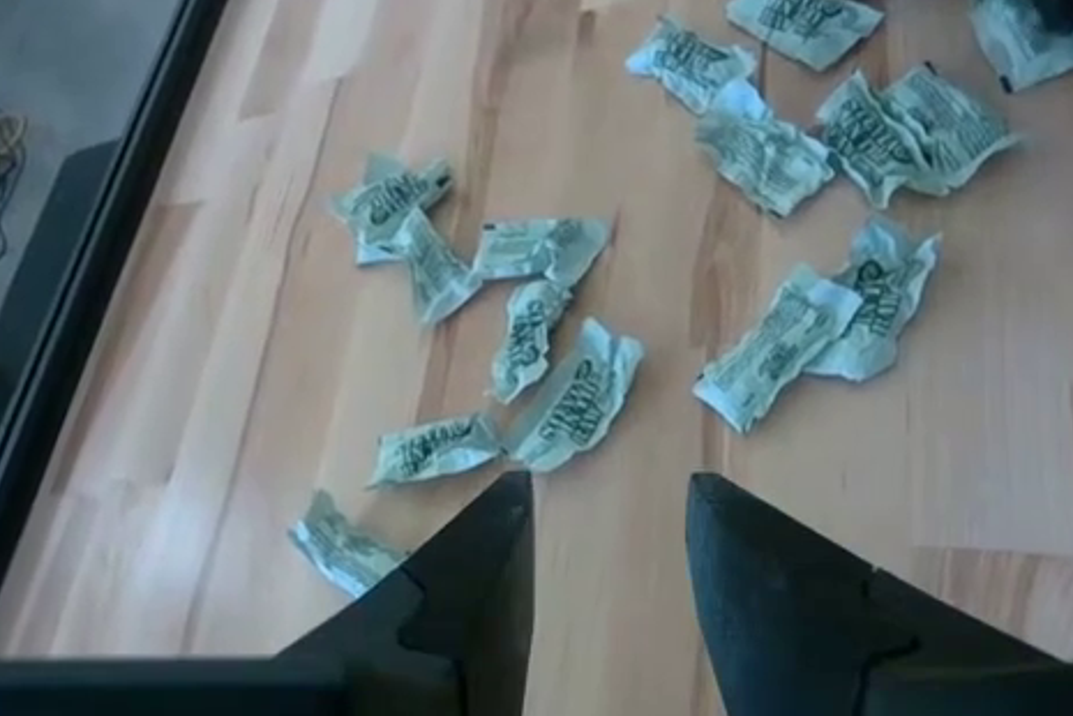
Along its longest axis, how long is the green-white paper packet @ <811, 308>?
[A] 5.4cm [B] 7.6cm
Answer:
[A] 5.4cm
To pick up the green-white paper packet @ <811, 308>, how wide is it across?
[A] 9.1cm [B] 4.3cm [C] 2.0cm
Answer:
[C] 2.0cm
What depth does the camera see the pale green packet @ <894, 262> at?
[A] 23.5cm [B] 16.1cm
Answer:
[A] 23.5cm
